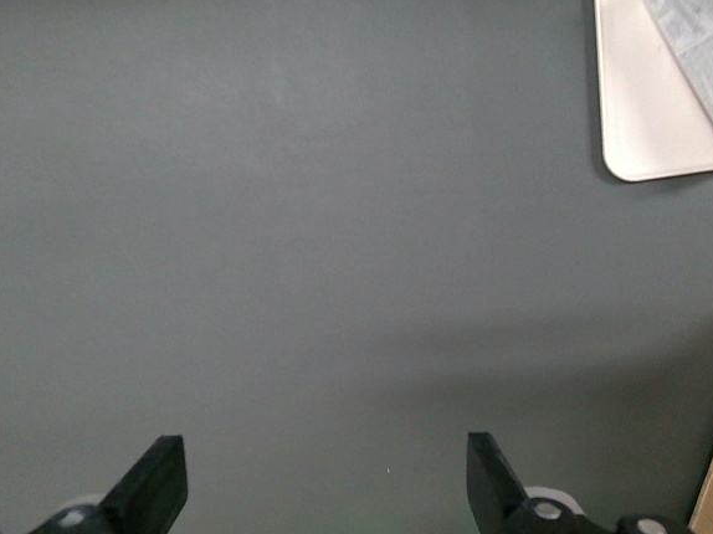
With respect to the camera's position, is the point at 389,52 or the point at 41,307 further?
the point at 41,307

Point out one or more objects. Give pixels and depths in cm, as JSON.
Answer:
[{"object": "tray", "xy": [639, 90], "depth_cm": 52.7}]

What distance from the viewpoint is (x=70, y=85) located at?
0.56 metres

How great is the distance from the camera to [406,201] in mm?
559

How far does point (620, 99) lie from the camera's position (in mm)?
530

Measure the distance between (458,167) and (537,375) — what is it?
0.887 feet

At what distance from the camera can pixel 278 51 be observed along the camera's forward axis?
54.0cm

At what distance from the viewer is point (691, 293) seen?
56.1 cm

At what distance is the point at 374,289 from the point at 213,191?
22.3 centimetres

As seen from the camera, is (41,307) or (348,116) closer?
(348,116)

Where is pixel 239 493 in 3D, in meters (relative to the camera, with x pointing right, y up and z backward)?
(-0.156, -0.302, -0.629)

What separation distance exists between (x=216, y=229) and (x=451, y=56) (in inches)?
13.01

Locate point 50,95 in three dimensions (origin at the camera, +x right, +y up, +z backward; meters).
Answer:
(-0.353, 0.198, -0.558)

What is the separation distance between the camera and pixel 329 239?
0.57 meters

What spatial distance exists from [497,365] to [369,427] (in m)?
0.18

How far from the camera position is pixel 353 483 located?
2.030 feet

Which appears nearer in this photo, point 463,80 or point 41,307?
point 463,80

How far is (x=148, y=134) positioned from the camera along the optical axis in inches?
22.07
